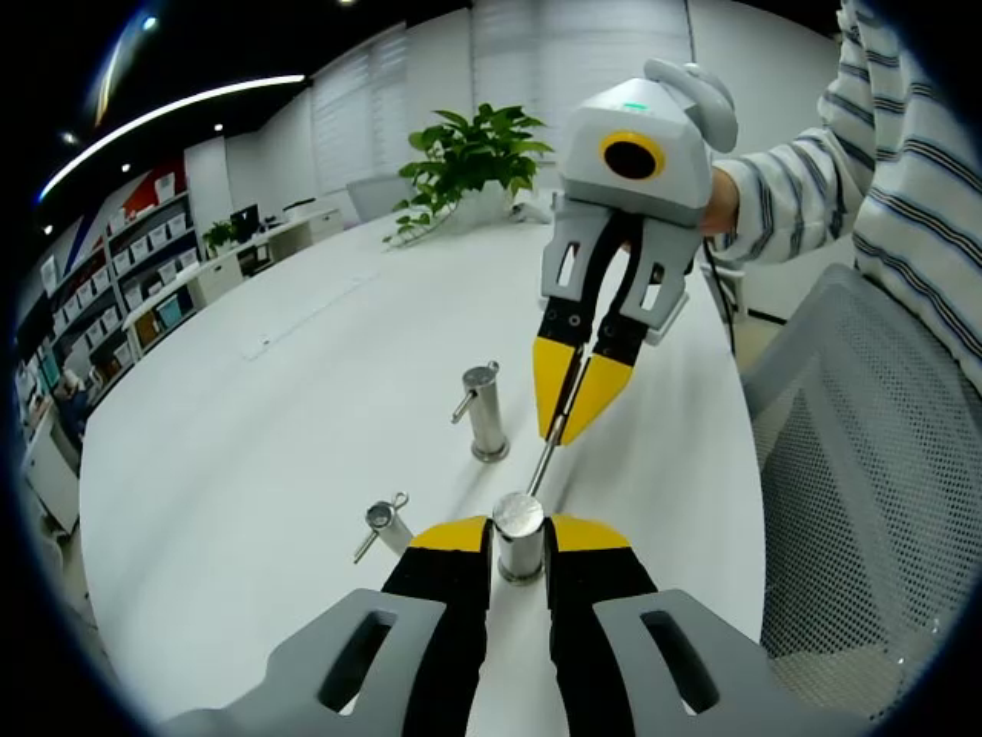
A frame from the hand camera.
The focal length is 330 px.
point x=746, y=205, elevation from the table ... 16.7 cm.
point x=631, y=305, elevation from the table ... 11.2 cm.
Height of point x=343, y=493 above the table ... 0.0 cm.
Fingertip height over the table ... 6.0 cm.
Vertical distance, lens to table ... 17.7 cm.
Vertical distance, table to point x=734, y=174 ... 18.7 cm.
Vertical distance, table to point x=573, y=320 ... 10.2 cm.
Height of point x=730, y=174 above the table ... 18.6 cm.
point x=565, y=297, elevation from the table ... 11.1 cm.
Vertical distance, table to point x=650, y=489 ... 0.0 cm.
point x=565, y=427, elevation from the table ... 6.5 cm.
